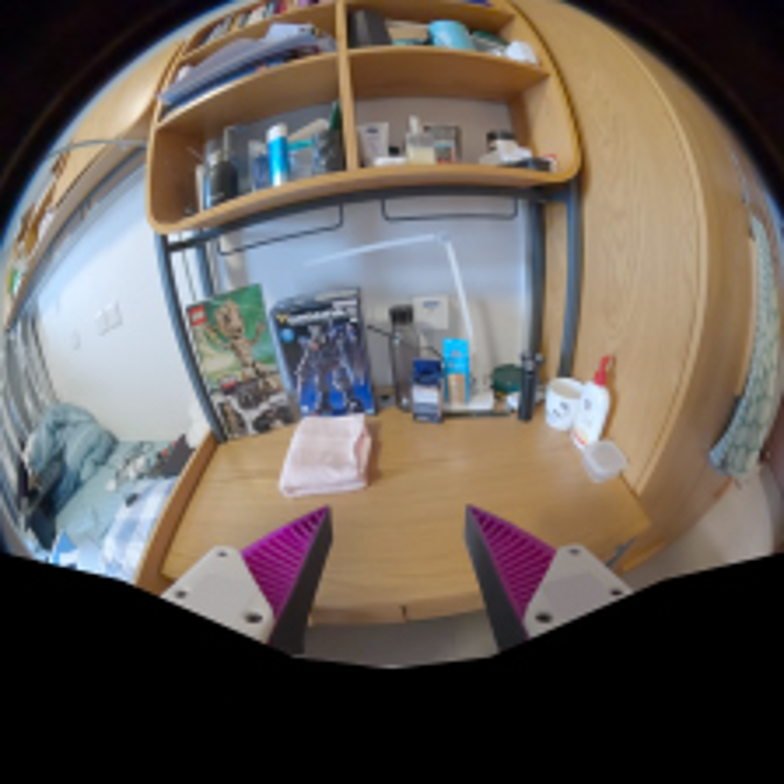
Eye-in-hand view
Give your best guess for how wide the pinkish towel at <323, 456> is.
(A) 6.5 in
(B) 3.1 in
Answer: A
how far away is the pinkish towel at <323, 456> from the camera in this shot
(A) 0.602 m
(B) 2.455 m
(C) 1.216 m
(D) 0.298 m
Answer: A
